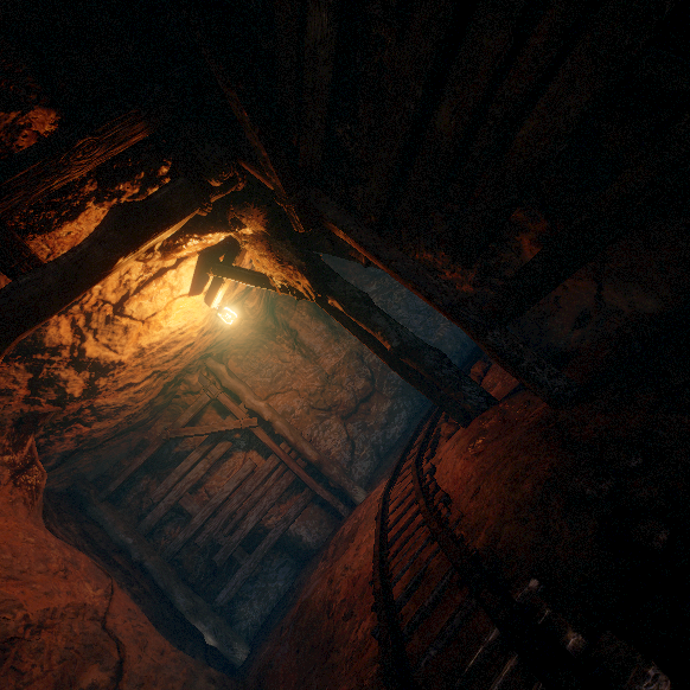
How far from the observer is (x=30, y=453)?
5.22 meters

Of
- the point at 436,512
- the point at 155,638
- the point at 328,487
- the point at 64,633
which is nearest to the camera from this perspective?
the point at 436,512

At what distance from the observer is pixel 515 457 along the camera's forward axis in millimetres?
2894

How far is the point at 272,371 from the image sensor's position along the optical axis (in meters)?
9.25

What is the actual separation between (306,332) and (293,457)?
3101 millimetres

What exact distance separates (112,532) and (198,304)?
15.4ft

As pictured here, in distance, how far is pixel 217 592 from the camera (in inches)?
301

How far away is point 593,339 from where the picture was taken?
12.1ft

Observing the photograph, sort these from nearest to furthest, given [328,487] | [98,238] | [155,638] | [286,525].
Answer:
1. [98,238]
2. [155,638]
3. [286,525]
4. [328,487]

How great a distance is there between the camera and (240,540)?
24.7 ft

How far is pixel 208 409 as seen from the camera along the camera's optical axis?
28.1 feet

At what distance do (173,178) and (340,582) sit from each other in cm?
479

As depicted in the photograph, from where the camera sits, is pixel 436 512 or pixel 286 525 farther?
pixel 286 525

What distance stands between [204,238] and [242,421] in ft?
14.5

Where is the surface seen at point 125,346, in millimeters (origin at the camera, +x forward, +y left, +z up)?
(5418, 3186, -27)

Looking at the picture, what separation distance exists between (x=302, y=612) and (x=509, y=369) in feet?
13.5

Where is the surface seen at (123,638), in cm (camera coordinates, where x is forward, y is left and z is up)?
(471, 279, -371)

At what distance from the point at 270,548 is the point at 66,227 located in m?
6.66

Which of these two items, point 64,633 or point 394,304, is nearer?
point 64,633

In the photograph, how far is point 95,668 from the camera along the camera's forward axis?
4157mm

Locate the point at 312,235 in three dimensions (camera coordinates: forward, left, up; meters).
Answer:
(4.49, 0.39, 1.30)

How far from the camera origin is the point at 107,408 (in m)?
6.34

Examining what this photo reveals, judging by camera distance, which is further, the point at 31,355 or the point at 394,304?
the point at 394,304
